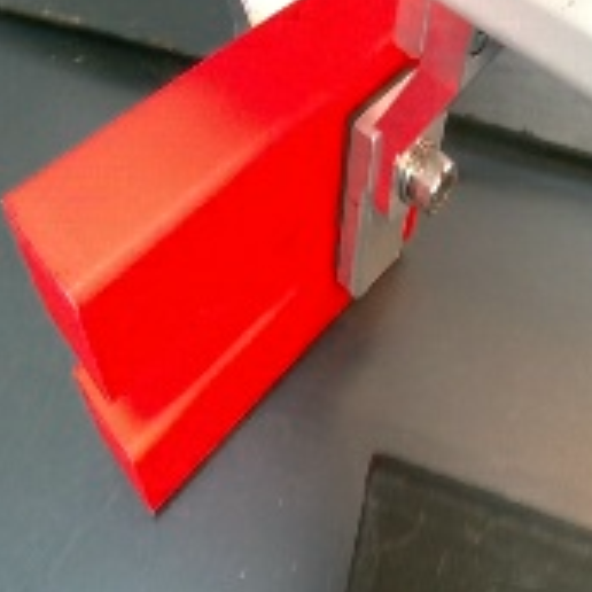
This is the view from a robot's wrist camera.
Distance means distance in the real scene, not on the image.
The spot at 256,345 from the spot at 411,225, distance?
The direct distance between the spot at 256,345 and the spot at 411,225 works out to 61 millimetres.
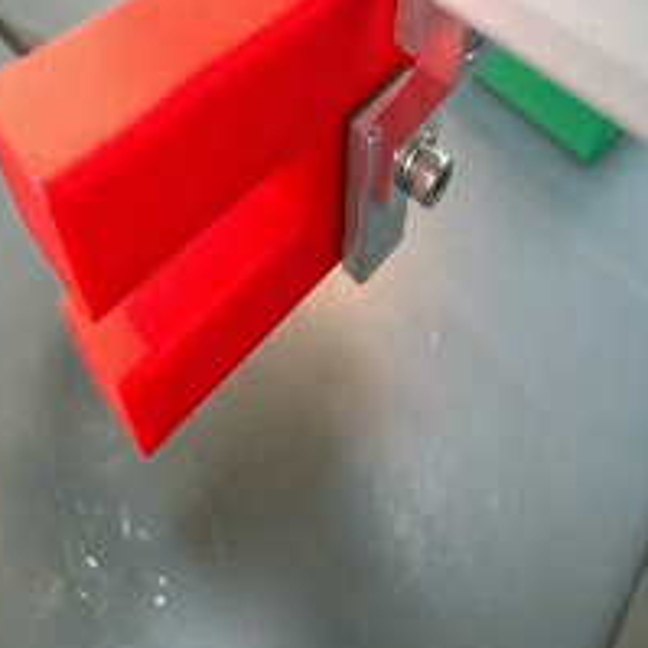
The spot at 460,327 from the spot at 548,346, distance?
The direct distance between the spot at 460,327 and the spot at 548,346 works out to 35 millimetres.
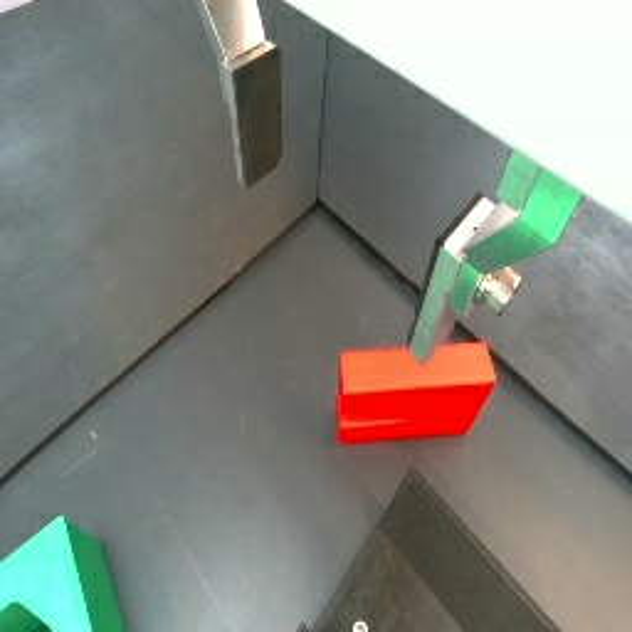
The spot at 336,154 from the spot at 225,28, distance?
The direct distance between the spot at 336,154 and the spot at 225,28 works out to 283 millimetres.
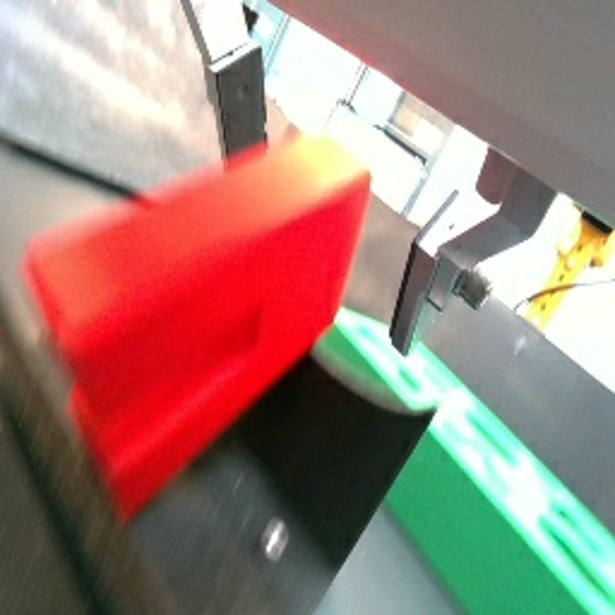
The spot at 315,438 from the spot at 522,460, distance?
The direct distance between the spot at 315,438 and the spot at 522,460 works out to 262 millimetres.
